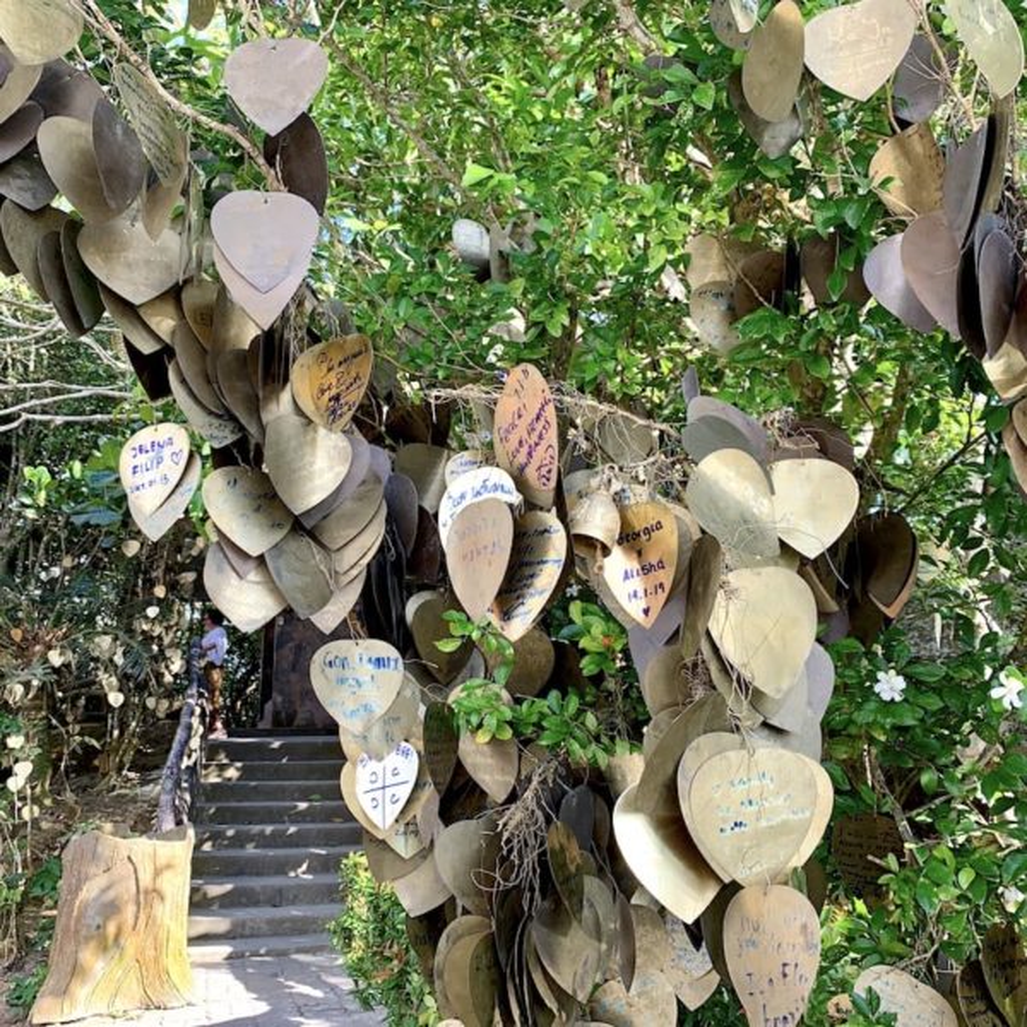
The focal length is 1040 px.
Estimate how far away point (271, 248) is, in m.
0.875
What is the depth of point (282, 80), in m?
0.907
